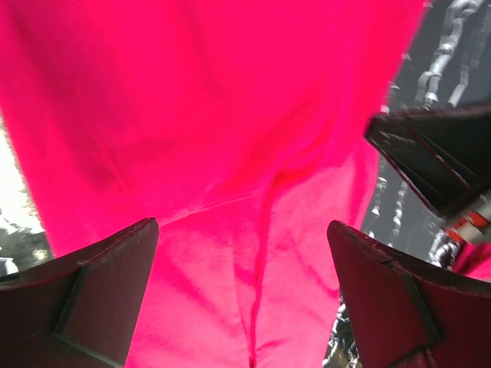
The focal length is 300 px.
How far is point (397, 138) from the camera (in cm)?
19.0
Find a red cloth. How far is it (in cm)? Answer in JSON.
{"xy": [210, 116], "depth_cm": 17.0}
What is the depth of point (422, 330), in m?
0.071
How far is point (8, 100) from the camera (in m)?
0.128
